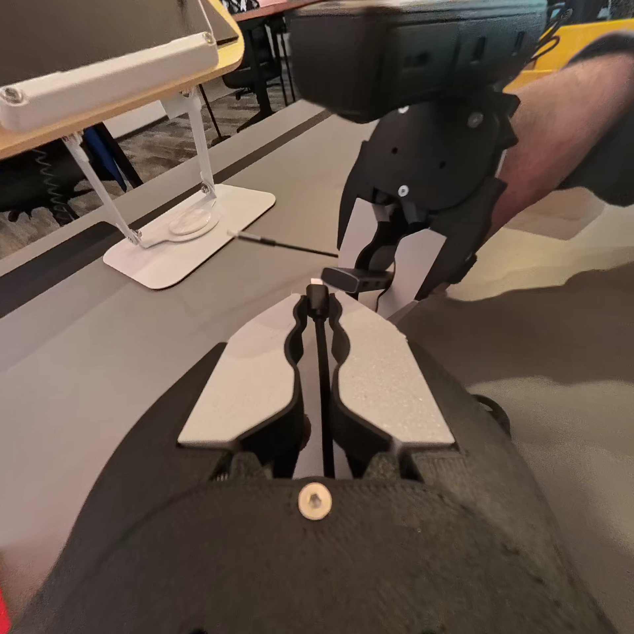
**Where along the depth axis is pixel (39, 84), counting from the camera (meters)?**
0.200 meters

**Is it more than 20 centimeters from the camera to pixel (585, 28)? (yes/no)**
yes

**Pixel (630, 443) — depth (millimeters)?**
153 millimeters

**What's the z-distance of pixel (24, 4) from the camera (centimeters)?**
21.7 centimeters

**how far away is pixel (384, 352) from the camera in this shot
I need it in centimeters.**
8.9 centimeters

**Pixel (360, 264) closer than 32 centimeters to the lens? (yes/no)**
yes

